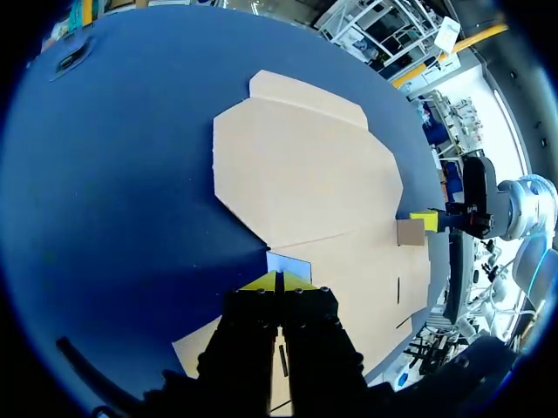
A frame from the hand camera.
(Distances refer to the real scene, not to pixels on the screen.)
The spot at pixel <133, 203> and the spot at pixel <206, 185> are 5.5 cm apart.
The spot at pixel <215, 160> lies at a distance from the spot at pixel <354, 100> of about 24.7 cm.
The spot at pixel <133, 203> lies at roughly 9.5 cm from the camera.
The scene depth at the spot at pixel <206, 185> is 12.3 cm.
